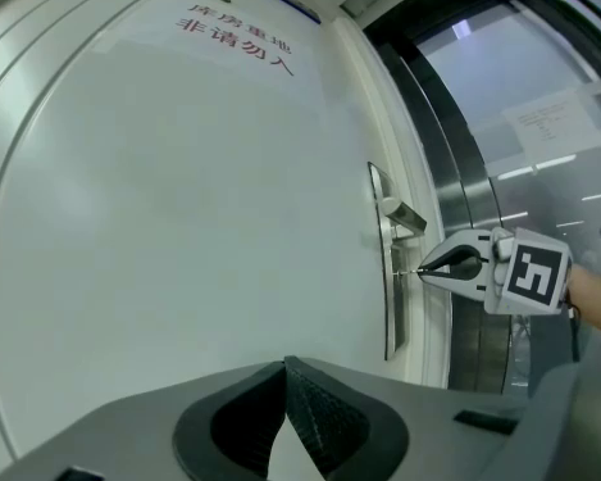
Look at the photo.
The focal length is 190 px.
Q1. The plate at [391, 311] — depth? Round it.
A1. About 28 cm

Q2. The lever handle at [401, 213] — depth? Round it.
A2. About 22 cm

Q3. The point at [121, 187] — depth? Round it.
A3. About 10 cm

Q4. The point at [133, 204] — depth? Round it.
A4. About 11 cm

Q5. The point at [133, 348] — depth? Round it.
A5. About 9 cm

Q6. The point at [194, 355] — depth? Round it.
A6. About 11 cm

